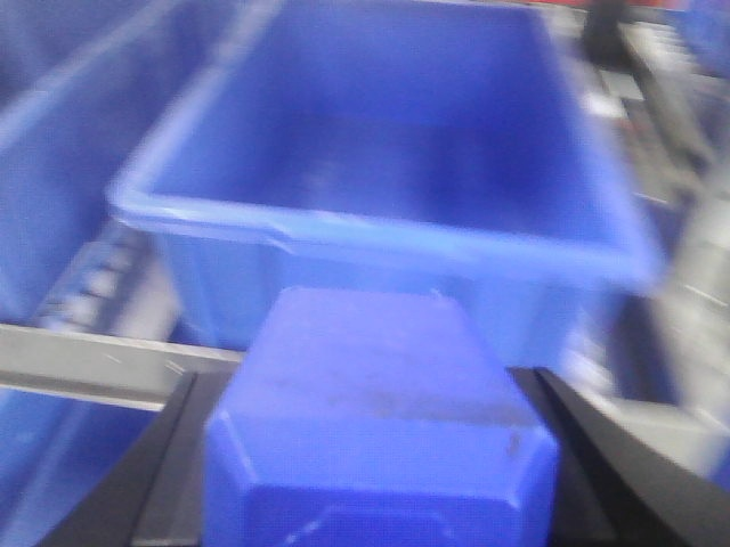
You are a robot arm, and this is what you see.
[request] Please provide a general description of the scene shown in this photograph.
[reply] The photograph shows a smooth, angular object in the foreground, close to the camera, with dark gripper parts on either side of it. Behind it, open-topped plastic bins rest on a structure with pale grey rails. The background is somewhat blurred.
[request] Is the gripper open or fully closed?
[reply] The gripper is partly open, with its dark fingers on either side of an object.
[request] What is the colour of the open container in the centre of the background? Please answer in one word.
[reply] Blue
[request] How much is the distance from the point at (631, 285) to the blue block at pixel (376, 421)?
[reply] 34.6 cm.
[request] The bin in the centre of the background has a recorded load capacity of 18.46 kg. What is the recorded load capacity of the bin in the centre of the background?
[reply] The recorded load capacity of the bin is 18.46 kg.
